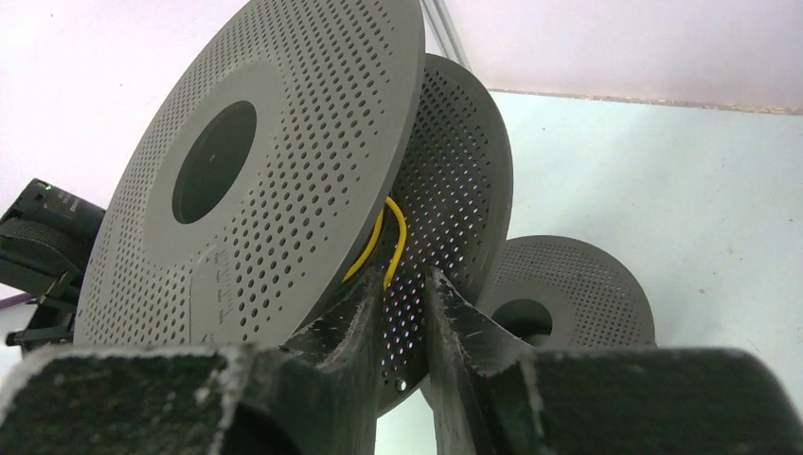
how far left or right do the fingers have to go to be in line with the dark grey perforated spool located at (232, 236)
5.5 centimeters left
